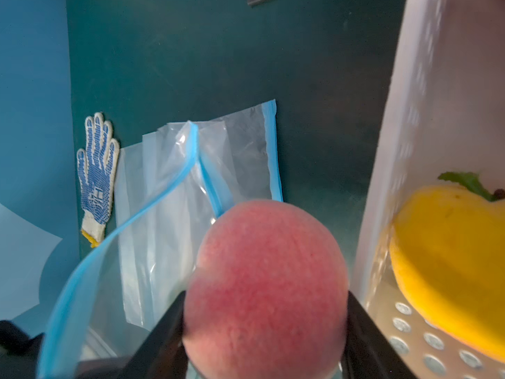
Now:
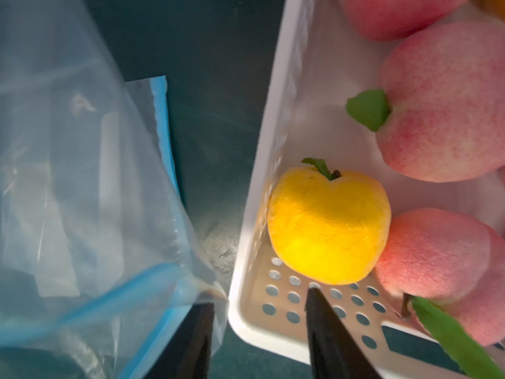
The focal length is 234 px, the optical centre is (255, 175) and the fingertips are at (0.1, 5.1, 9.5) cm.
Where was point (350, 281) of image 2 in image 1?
out of view
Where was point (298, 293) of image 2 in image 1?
[441, 360]
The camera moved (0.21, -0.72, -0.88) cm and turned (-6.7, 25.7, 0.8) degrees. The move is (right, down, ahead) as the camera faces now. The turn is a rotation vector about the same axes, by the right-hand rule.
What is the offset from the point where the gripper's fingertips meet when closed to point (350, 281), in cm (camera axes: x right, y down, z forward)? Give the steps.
Same point in image 1: out of view, so can't triangulate
Depth by eye ~ 13.6 cm
Right of the camera ~ 5.5 cm
Down from the camera ~ 5.8 cm
Offset = (right, down, depth) - fingertips = (5.5, 5.8, 13.6) - (0.1, 5.1, 9.5) = (5.4, 0.7, 4.1) cm
If I closed now, would that point be between the fingertips? no
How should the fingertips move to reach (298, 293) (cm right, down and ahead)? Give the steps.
Same point in image 1: (441, 360)
Lens distortion: small
Corrected for the turn = (441, 360) rotated by (6.7, -25.7, -0.8) degrees = (303, 288)
Shift in x = 303 - 298 = 5 px, too small to triangulate
Depth by eye ~ 15.9 cm
Right of the camera ~ 2.9 cm
Down from the camera ~ 7.5 cm
Offset = (right, down, depth) - fingertips = (2.9, 7.5, 15.9) - (0.1, 5.1, 9.5) = (2.8, 2.4, 6.4) cm
If I closed now, would that point be between the fingertips? no
